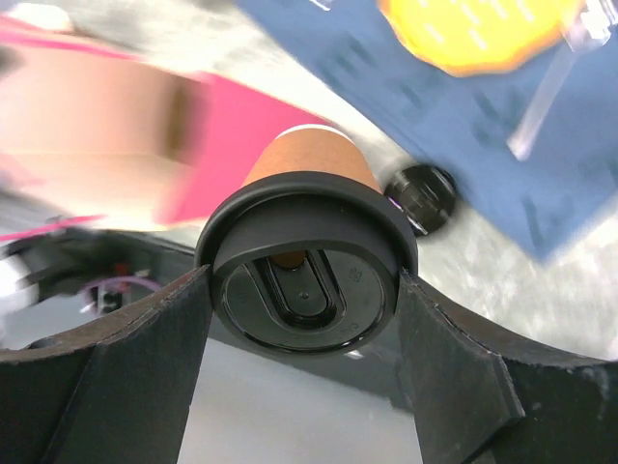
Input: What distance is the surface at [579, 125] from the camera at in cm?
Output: 39.0 centimetres.
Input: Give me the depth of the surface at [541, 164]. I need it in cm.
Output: 40.6 centimetres.
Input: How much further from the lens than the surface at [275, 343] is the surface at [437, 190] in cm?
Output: 25.9 centimetres.
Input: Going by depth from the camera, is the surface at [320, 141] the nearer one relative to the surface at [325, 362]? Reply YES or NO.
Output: YES.
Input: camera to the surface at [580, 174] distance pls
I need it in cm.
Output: 39.6 centimetres.
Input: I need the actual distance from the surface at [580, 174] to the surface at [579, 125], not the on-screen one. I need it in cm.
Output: 5.1 centimetres.
